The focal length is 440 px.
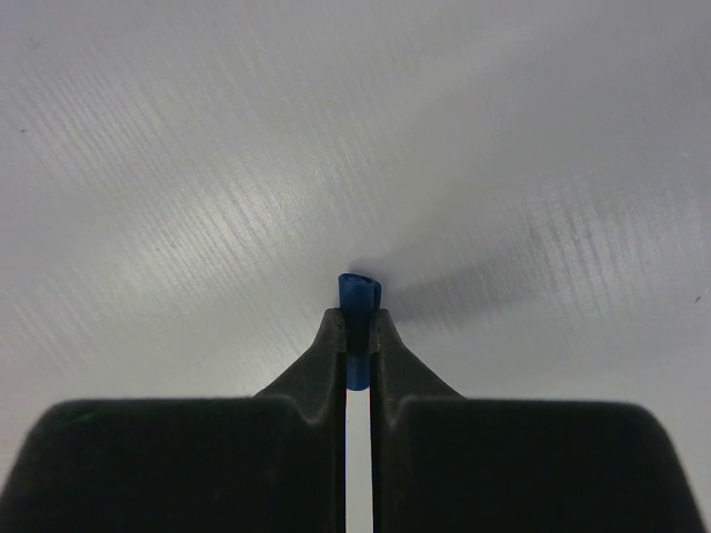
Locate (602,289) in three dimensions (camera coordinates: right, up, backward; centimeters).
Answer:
(7.9, -0.6, -14.3)

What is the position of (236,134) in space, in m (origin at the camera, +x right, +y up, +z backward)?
(-0.039, 0.042, -0.134)

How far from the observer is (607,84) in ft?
0.398

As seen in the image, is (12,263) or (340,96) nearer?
(340,96)

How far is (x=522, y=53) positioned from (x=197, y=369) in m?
0.152

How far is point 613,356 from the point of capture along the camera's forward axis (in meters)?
0.151

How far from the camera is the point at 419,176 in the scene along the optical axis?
0.440 ft

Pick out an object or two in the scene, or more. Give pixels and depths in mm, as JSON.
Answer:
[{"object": "blue pen cap", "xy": [359, 291], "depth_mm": 139}]

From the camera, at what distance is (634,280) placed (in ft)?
0.462

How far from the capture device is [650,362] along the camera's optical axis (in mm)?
151

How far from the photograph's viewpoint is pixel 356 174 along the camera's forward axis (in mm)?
135

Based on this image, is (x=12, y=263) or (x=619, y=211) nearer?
(x=619, y=211)

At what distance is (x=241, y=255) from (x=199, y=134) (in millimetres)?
41

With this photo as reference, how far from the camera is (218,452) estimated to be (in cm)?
3.2

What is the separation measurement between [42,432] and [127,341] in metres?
0.145

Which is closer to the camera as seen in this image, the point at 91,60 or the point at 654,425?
the point at 654,425

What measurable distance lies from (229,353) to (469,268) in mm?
92

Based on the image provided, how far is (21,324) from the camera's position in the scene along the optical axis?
164 mm
